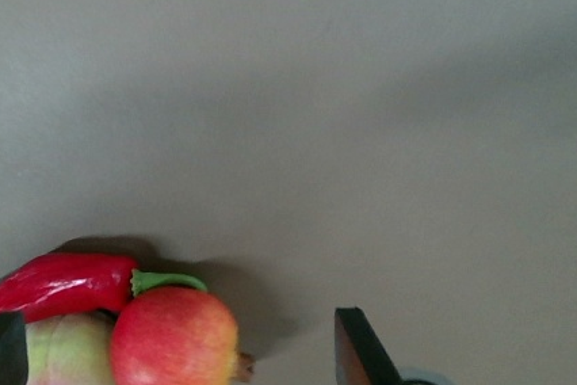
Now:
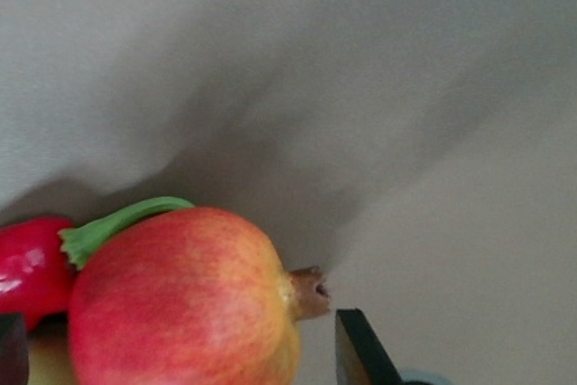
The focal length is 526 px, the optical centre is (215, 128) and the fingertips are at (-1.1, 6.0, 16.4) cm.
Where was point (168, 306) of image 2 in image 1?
[174, 342]
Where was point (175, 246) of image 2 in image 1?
[189, 313]
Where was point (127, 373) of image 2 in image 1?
[141, 363]
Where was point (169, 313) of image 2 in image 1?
[173, 346]
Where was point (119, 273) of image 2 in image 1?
[158, 313]
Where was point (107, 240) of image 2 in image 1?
[156, 287]
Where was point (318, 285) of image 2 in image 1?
[250, 366]
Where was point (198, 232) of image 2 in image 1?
[204, 311]
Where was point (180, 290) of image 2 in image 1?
[183, 337]
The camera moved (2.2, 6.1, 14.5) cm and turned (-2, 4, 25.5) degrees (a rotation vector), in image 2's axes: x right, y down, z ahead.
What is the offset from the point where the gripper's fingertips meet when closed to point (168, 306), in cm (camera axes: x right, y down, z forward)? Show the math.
In image 1: (174, 342)
Lens distortion: small
With the camera's turn undone = (174, 342) rotated by (2, -4, -25.5) degrees = (230, 327)
Shift in x = 230 - 168 = 62 px
Pixels from centre = 230 - 215 = 15 px
Depth = (focal length × move right - pixels from centre × move ahead) / shift = (526 × 2.2 - 15 × 14.5) / 62 = (1157.2 - 217.5) / 62 = 939.7 / 62 = 15.2 cm
Right of the camera = (x - centre x) × depth / focal length = (168 - 215) × 15.2 / 526 = -1.4 cm
Down from the camera = (y - centre y) × depth / focal length = (306 - 128) × 15.2 / 526 = 5.1 cm
From the fingertips = (right, down, depth) - fingertips = (-1.4, 5.1, 15.2) - (-1.1, 6.0, 16.4) = (-0.3, -0.9, -1.2) cm
Would the fingertips close on that exact spot? yes
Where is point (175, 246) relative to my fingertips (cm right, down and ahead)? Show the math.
In image 1: (189, 313)
Lens distortion: small
With the camera's turn undone = (189, 313) rotated by (2, -4, -25.5) degrees = (231, 295)
Shift in x = 231 - 175 = 56 px
Pixels from centre = 231 - 215 = 16 px
Depth = (focal length × move right - pixels from centre × move ahead) / shift = (526 × 2.2 - 16 × 14.5) / 56 = (1157.2 - 232) / 56 = 925.2 / 56 = 16.5 cm
Right of the camera = (x - centre x) × depth / focal length = (175 - 215) × 16.5 / 526 = -1.3 cm
Down from the camera = (y - centre y) × depth / focal length = (246 - 128) × 16.5 / 526 = 3.7 cm
From the fingertips = (right, down, depth) - fingertips = (-1.3, 3.7, 16.5) - (-1.1, 6.0, 16.4) = (-0.2, -2.3, 0.1) cm
Would the fingertips close on that exact spot? no
